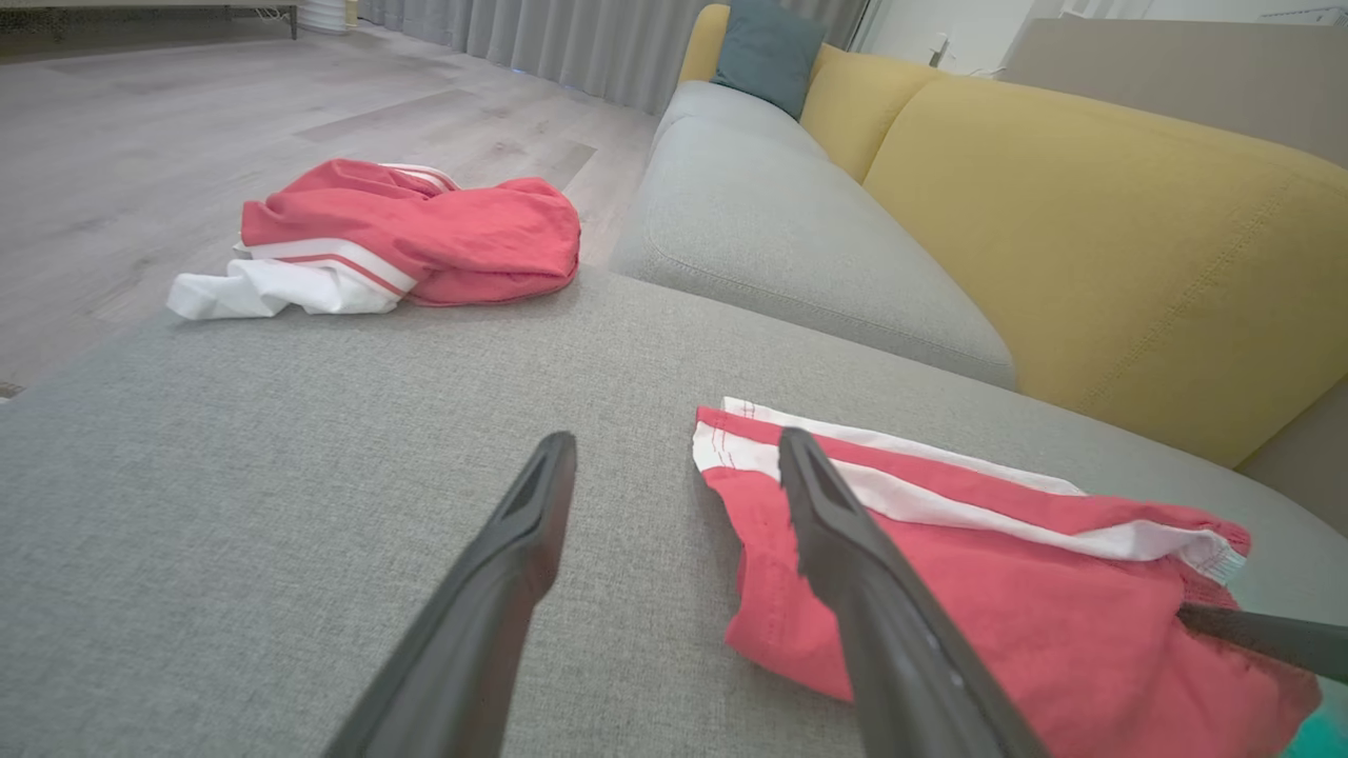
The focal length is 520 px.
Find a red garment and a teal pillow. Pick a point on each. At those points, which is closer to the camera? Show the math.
Red garment: at (479, 245), depth: about 31.4 cm
Teal pillow: at (770, 48), depth: about 234.2 cm
Comparison: 31.4 < 234.2
Closer to the camera: red garment
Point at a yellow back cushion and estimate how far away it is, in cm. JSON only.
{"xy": [1134, 230], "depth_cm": 62.0}
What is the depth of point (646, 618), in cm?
19.5
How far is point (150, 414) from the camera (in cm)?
20.7
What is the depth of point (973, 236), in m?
0.928
